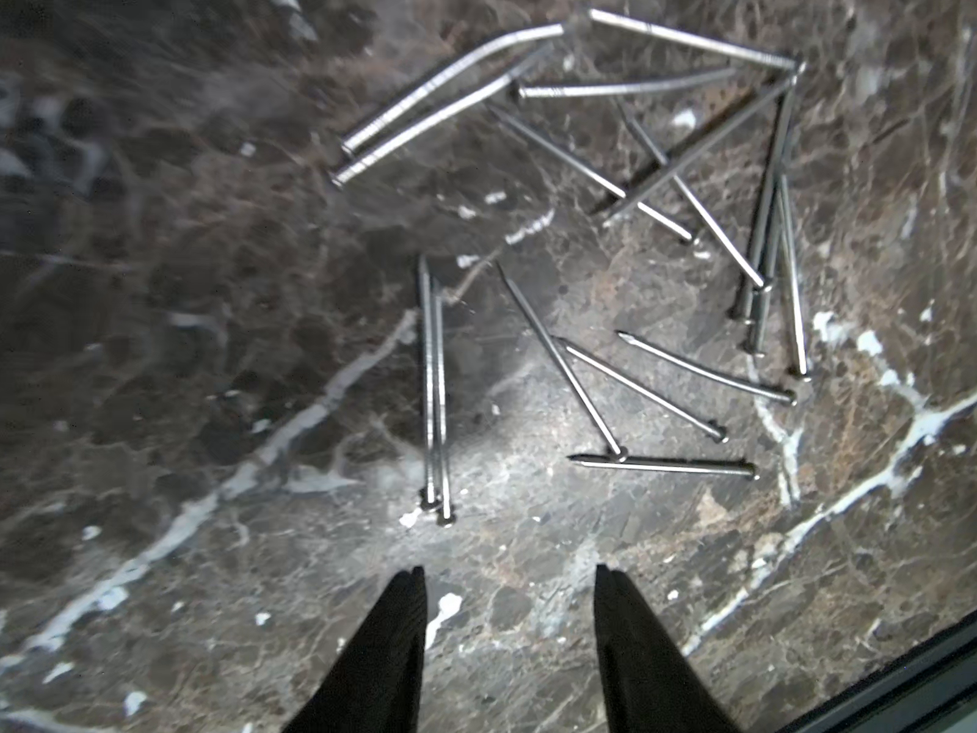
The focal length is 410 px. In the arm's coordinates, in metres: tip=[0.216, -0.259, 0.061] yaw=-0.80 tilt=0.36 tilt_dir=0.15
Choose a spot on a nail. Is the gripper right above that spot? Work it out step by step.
Nail: at (781, 395)
Spot straight below the gripper: (483, 489)
Gap right in the image ≈ 0.111 m
Gap up in the image ≈ 0.026 m
Image right, in the arm's axes = (cos(yaw), sin(yaw)) = (cos(-0.80), sin(-0.80)) = (0.697, -0.717)
Image up, in the arm's axes = (-sin(yaw), cos(yaw)) = (0.717, 0.697)
Move = gap right × image right + gap up × image up = 0.111 × (0.697, -0.717) + 0.026 × (0.717, 0.697) = (0.096, -0.061) m
Goal = tip + move = (0.216, -0.259) + (0.096, -0.061) = (0.312, -0.320) m
Distance to move = √(0.096² + (-0.061)²) = 0.114 m
Lined up (within 0.02 m)? 0.114 ≥ 0.02, so no
